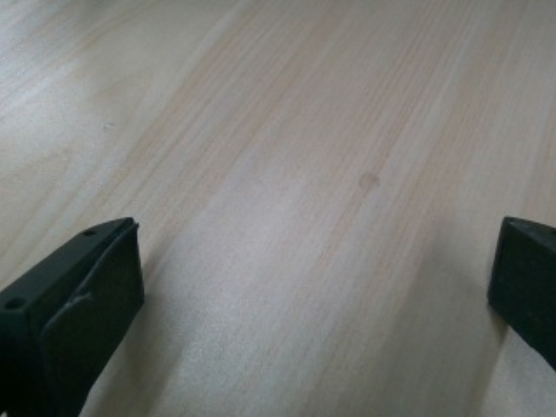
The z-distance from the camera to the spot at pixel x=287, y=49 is 0.14 m.
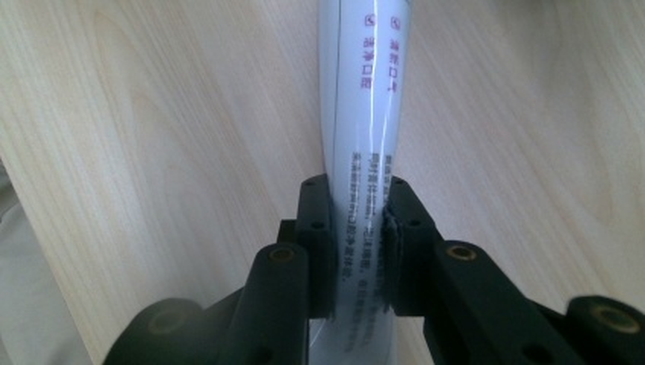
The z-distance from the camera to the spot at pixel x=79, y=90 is 0.15 m.
